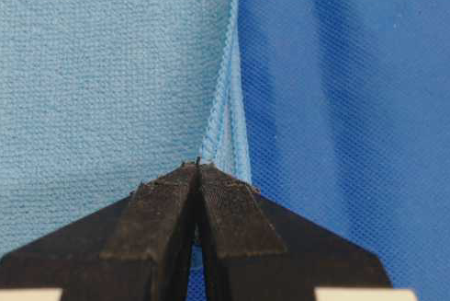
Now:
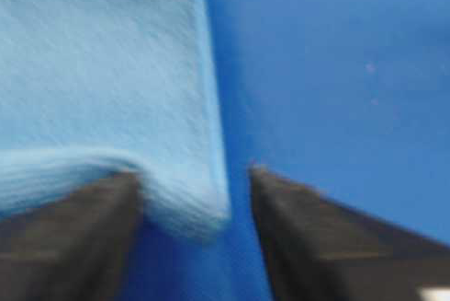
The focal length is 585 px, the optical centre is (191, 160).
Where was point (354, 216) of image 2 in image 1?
on the gripper
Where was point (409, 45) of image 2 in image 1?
out of view
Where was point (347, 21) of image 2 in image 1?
out of view
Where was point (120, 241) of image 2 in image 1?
on the gripper
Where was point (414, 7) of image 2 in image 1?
out of view
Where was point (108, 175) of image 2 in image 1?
moved
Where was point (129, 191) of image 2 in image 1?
on the gripper
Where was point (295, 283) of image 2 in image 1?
on the gripper
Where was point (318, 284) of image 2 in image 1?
on the gripper
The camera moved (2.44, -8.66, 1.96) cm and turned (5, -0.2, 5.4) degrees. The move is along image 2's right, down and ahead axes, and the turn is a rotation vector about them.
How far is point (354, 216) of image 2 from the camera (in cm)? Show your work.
Match in image 1: it moves with the camera, so can't triangulate
Depth by eye ≈ 11.5 cm
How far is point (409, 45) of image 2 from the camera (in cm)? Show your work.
Match in image 1: out of view, so can't triangulate
Depth by eye ≈ 21.8 cm
